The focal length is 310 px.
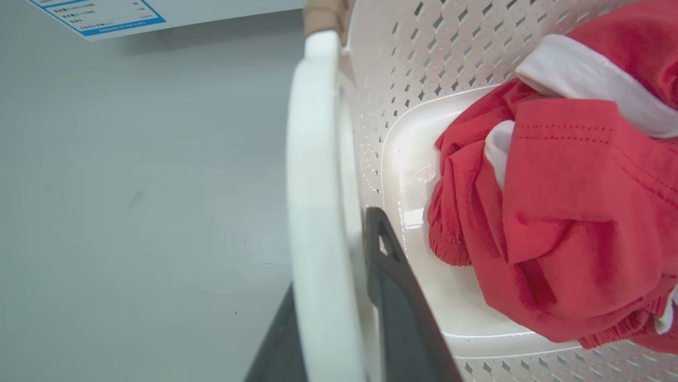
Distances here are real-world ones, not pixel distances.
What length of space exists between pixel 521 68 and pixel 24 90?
39.1 cm

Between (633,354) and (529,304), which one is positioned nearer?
(529,304)

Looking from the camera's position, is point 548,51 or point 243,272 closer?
point 548,51

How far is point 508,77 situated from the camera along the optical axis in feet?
0.62

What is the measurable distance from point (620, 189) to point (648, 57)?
0.198 feet

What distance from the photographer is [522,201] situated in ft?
0.41

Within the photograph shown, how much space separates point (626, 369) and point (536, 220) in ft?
0.47

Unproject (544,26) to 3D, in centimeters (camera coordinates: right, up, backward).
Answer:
(10.8, 8.7, -15.6)

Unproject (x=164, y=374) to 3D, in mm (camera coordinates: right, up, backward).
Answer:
(-138, -146, -233)

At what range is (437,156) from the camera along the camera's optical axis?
0.670ft

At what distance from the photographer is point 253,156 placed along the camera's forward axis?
0.808 ft

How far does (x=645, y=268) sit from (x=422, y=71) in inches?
5.58

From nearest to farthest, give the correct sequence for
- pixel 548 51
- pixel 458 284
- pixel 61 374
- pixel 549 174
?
pixel 549 174 → pixel 548 51 → pixel 458 284 → pixel 61 374

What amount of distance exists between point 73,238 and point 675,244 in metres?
0.38

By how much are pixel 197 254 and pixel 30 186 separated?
6.38 inches

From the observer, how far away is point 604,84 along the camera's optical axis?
0.439 ft

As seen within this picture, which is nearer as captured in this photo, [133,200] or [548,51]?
[548,51]

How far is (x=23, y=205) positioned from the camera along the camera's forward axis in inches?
10.11

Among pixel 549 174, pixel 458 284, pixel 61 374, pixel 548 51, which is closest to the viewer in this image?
pixel 549 174

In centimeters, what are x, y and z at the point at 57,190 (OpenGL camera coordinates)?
(-23.7, 0.0, -25.6)

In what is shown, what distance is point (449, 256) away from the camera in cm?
16.6

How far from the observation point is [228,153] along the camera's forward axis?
9.77 inches

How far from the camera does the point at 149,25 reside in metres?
0.22
